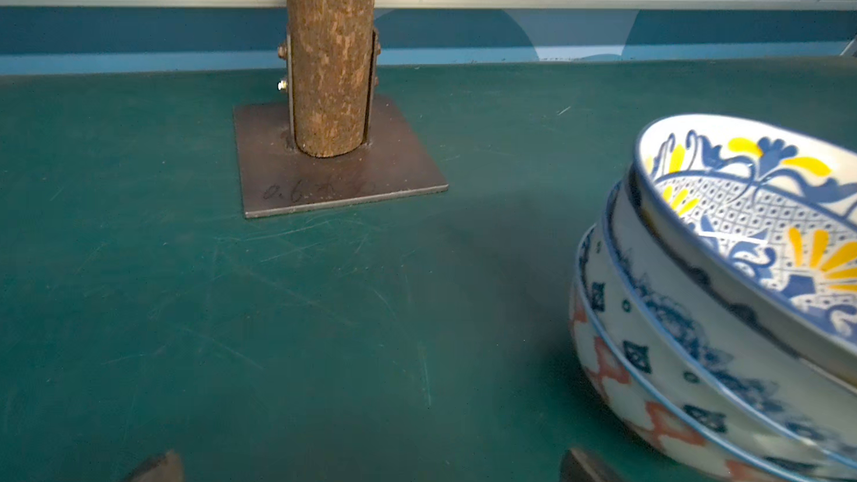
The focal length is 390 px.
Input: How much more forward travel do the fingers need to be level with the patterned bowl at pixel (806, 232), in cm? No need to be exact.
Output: About 7 centimeters
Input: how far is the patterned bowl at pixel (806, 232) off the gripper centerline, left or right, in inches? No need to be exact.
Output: 6 inches right
